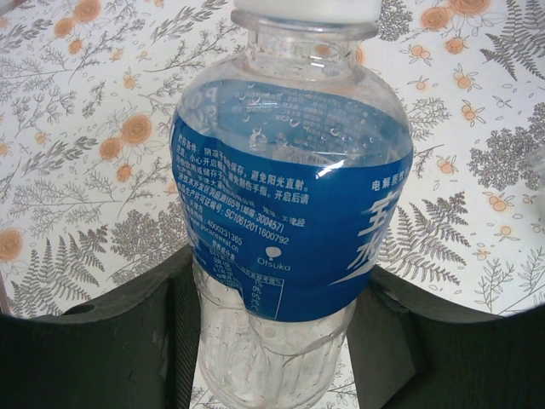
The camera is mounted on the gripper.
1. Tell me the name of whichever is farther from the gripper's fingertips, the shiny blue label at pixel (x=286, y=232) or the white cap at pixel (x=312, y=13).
the white cap
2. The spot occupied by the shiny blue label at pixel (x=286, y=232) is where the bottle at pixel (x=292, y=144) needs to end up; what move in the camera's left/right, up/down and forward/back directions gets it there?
left: 0.001 m, down: 0.019 m, forward: 0.004 m
